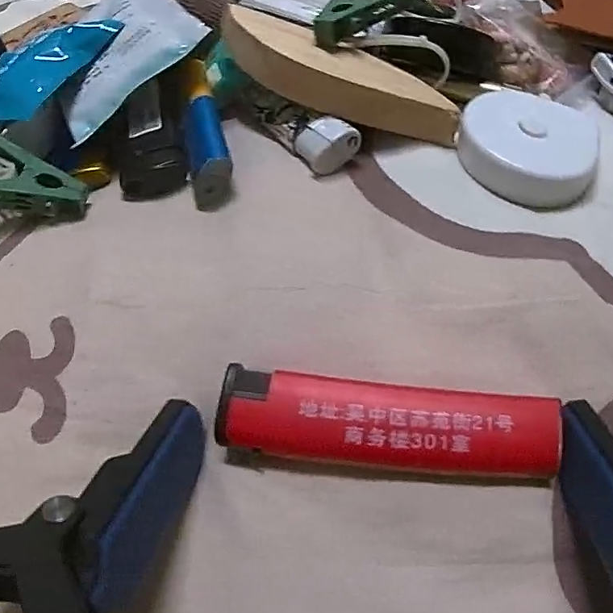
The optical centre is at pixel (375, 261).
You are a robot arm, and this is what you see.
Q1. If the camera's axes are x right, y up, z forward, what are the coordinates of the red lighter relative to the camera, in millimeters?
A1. -19, -29, 100

